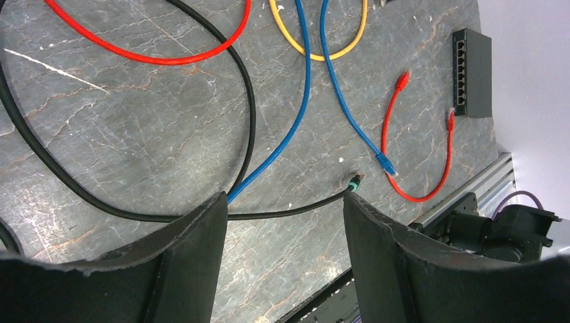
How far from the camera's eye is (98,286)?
48 mm

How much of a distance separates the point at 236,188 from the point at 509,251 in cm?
41.1

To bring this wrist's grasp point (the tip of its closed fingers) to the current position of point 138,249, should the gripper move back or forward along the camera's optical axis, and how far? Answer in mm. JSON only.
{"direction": "back", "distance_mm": 72}

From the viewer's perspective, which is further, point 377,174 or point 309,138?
point 377,174

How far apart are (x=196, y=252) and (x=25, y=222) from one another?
8.37 inches

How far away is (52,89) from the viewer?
22.9 cm

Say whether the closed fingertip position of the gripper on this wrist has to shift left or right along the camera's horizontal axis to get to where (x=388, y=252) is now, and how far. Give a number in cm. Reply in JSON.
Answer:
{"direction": "right", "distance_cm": 3.0}

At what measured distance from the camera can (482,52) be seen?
0.559m

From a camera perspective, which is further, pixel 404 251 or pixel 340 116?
pixel 340 116

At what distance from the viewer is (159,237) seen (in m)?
0.088

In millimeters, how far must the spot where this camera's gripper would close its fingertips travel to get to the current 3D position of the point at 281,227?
206

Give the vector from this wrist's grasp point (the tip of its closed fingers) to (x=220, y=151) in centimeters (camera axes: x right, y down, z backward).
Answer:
(-7.1, -3.0, -15.5)

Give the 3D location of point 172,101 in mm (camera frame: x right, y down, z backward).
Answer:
(-112, -58, -277)

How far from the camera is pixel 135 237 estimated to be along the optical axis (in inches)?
10.32

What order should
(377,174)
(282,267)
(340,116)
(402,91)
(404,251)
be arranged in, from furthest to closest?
1. (402,91)
2. (377,174)
3. (340,116)
4. (282,267)
5. (404,251)

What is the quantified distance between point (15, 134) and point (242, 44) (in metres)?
0.212

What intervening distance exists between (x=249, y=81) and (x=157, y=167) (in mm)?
130

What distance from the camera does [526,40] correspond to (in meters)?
0.583

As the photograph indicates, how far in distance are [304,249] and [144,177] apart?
204 millimetres

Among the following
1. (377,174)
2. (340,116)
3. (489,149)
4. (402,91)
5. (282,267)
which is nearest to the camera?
(282,267)

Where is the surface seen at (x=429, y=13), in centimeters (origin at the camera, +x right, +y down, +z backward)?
(24.3, -26.0, -50.5)

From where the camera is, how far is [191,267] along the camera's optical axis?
0.092m

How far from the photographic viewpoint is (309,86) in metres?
0.339

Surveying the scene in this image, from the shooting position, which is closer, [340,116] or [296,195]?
[296,195]

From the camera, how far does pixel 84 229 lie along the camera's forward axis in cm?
24.1

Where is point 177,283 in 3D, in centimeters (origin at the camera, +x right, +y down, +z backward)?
(-3.1, 3.4, -8.0)

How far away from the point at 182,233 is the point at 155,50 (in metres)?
0.235
